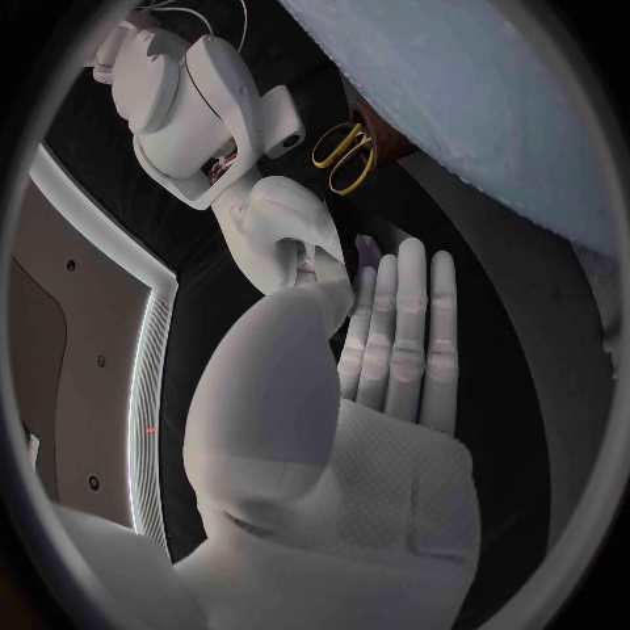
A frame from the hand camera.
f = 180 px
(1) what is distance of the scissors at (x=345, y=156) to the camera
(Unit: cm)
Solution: Estimated at 21.3 cm.
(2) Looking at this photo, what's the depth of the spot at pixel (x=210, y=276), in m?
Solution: Estimated at 1.033 m.
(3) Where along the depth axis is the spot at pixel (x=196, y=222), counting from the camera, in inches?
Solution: I'd estimate 40.4 in.
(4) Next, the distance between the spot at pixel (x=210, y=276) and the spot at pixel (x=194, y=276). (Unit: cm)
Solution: It comes to 24.7 cm.
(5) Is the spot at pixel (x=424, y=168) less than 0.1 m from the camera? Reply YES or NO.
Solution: NO
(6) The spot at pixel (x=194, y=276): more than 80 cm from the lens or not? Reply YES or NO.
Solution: YES
